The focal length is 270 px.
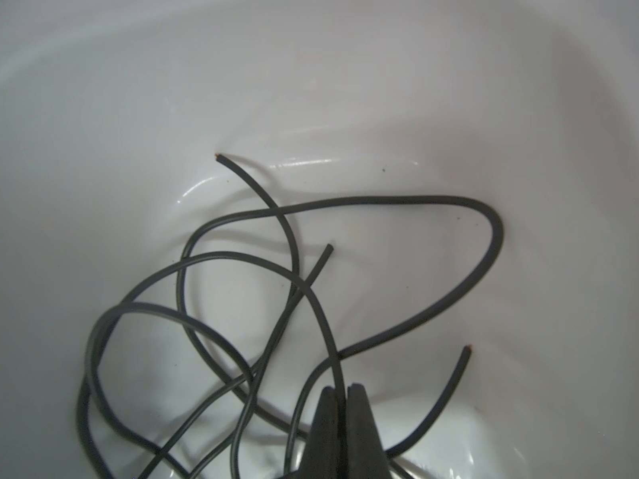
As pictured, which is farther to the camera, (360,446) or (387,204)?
(387,204)

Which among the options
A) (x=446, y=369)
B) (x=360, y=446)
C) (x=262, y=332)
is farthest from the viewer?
(x=262, y=332)

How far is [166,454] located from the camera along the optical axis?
11.6cm

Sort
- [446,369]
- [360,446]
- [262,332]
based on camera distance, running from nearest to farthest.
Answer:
1. [360,446]
2. [446,369]
3. [262,332]

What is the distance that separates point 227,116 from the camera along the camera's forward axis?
110 mm

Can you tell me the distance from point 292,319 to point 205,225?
5.7 cm

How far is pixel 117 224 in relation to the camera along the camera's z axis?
122 millimetres

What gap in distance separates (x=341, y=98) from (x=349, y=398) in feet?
0.316

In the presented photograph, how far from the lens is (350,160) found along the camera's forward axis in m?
0.115

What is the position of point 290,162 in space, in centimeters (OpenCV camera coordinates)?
(-1.2, -3.2, 12.0)

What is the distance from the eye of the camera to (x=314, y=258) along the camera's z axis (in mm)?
119

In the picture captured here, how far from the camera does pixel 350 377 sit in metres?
0.107

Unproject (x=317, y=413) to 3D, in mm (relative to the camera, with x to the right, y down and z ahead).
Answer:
(0, 47, 75)

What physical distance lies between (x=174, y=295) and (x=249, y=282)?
0.036 meters

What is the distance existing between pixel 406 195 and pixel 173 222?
0.350 feet

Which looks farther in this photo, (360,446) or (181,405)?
(181,405)

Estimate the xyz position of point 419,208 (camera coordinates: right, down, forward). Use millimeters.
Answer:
(42, -12, 109)

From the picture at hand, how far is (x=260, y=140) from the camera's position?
0.117m

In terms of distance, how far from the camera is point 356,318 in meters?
0.112

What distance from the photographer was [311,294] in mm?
94

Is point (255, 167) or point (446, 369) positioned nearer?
point (446, 369)

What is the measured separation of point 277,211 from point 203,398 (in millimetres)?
85

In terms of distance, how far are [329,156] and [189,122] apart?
0.189 feet
